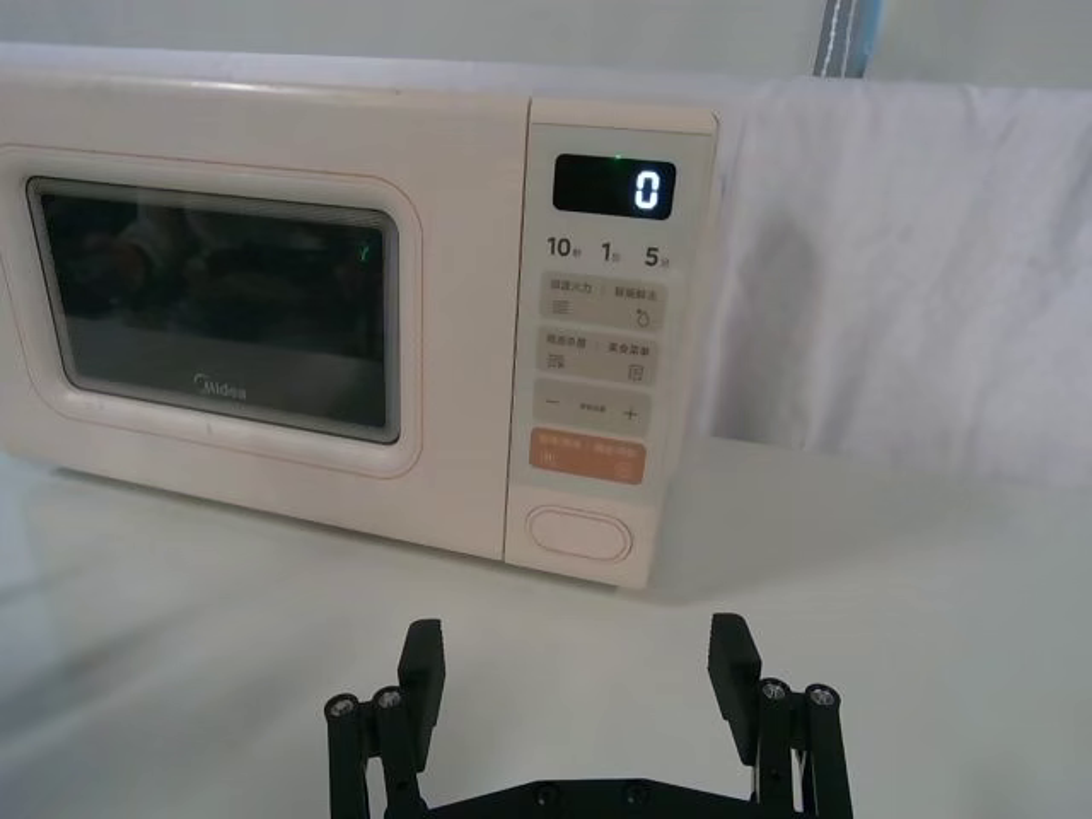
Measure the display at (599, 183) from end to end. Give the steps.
Actual span ≈ 5.1 cm
Endpoints: (555, 179), (672, 191)
Apparent span = √((672 - 555)² + (191 - 179)²) = 118 px
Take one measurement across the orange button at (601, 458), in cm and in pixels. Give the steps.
Actual span ≈ 5.8 cm
Endpoints: (531, 447), (644, 465)
Apparent span = √((644 - 531)² + (465 - 447)²) = 114 px
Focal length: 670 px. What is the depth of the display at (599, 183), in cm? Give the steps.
Distance from the camera = focal length · actual span / apparent span = 670 · 5.1 / 118 = 29.0 cm
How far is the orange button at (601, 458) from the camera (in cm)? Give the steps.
Distance from the camera = focal length · actual span / apparent span = 670 · 5.8 / 114 = 34.1 cm
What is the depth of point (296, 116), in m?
0.309
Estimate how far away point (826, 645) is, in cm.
35.6
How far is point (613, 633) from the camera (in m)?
0.352
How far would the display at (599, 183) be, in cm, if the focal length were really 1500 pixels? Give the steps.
Distance from the camera = focal length · actual span / apparent span = 1500 · 5.1 / 118 = 64.8 cm
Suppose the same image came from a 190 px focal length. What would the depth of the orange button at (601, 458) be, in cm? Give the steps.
Distance from the camera = focal length · actual span / apparent span = 190 · 5.8 / 114 = 9.7 cm
